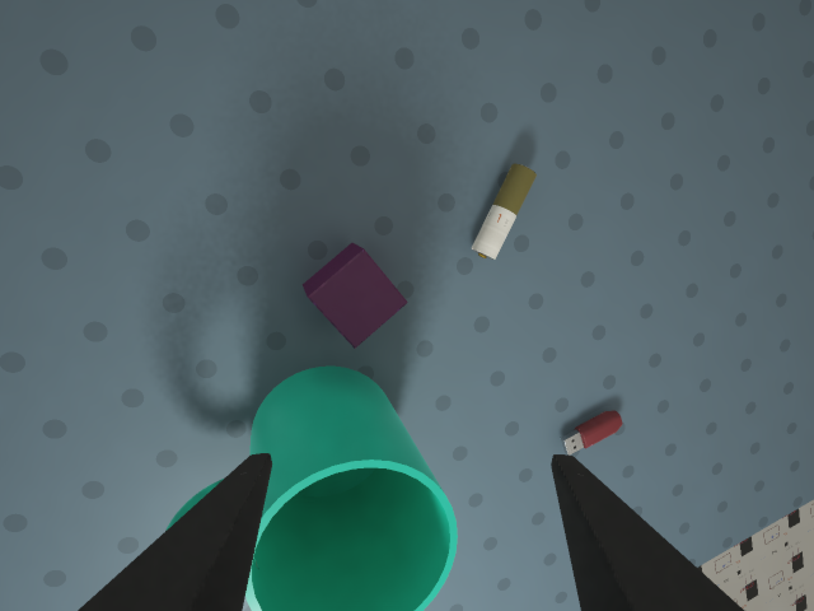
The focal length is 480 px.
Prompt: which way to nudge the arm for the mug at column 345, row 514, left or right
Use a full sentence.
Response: The mug at column 345, row 514 is positioned to the gripper's left.

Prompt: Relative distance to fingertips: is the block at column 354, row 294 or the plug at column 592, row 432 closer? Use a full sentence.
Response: Between the plug at column 592, row 432 and the block at column 354, row 294, the end-of-arm tool is nearest to the block.

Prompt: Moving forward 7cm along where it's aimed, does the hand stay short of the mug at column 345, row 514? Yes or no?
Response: Yes.

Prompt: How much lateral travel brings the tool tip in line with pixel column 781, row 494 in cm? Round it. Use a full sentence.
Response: Compared with the fingertips, pixel column 781, row 494 sits off to the side by 30cm to the right.

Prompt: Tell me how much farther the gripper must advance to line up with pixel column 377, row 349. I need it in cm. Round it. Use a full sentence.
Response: Looking down the gripper's axis, the fingertips are behind pixel column 377, row 349 by 14cm.

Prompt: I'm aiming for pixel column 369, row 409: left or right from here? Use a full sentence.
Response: With respect to the fingers, pixel column 369, row 409 is located on the left.

